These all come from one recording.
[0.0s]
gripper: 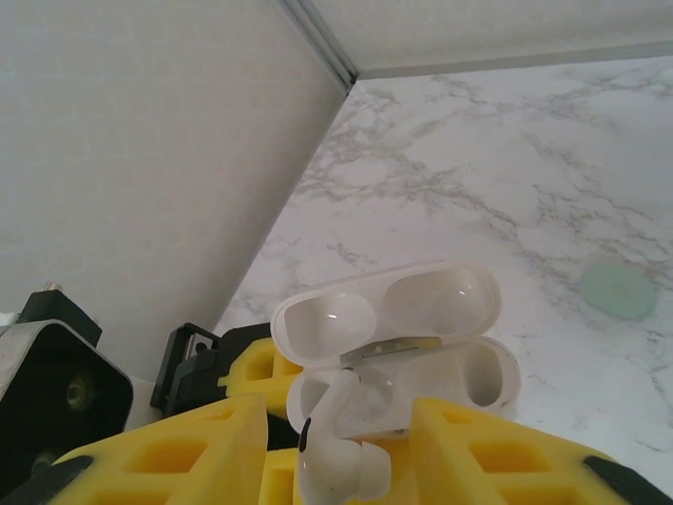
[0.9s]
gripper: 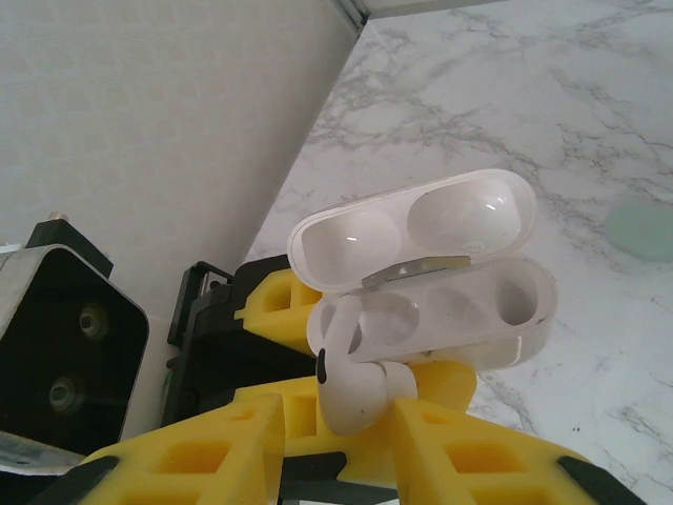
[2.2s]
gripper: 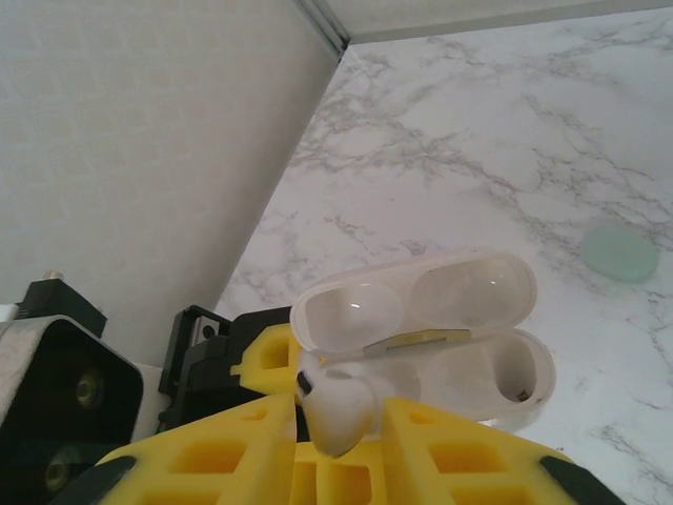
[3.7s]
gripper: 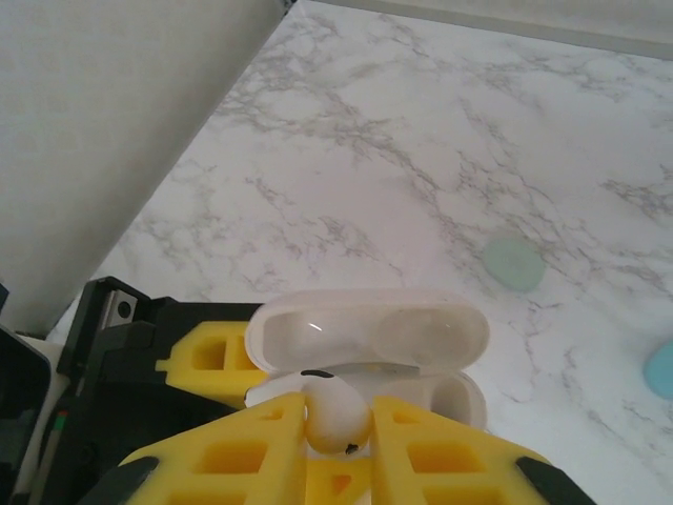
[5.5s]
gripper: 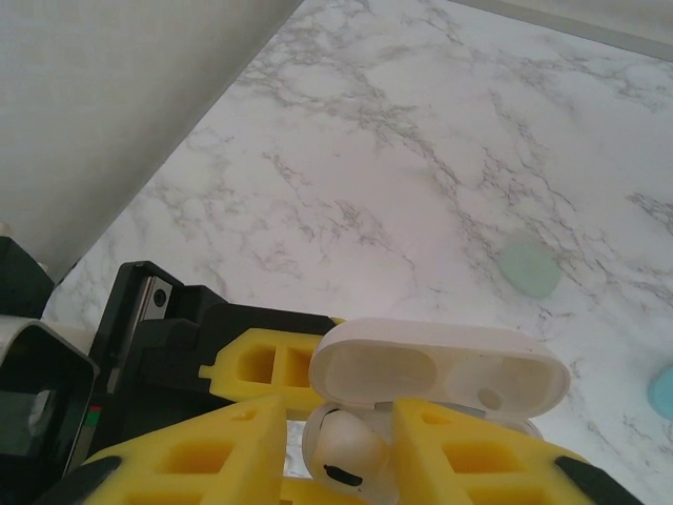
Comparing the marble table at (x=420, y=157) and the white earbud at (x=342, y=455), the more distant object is the marble table.
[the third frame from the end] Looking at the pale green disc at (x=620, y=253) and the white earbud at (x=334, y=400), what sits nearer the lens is the white earbud.
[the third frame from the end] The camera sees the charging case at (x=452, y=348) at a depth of 10.5 cm.
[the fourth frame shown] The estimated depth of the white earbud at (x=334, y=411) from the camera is 8.4 cm.
